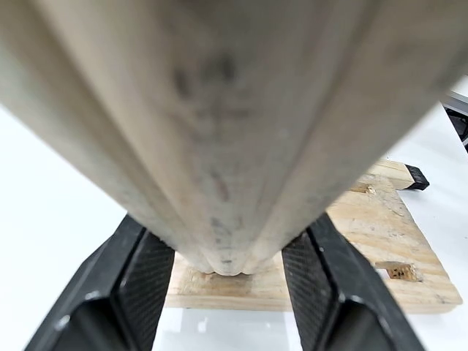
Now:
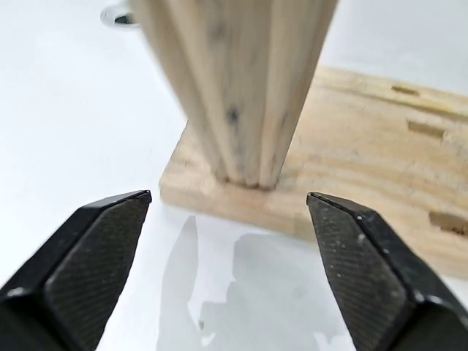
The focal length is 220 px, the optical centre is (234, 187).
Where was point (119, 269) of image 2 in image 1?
on the gripper
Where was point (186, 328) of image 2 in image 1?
out of view
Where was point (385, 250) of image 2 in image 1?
on the gripper
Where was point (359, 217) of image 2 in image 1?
on the gripper
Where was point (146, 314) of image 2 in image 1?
out of view
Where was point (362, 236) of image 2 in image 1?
on the gripper
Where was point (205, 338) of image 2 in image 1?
out of view
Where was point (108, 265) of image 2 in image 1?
on the gripper
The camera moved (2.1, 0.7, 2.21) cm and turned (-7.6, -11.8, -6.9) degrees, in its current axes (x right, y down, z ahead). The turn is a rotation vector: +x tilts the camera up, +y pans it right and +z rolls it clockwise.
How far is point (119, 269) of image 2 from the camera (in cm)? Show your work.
In image 1: it moves with the camera, so can't triangulate
Depth by eye ≈ 7.5 cm
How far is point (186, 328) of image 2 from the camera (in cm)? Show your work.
In image 1: out of view, so can't triangulate
Depth by eye ≈ 11.8 cm
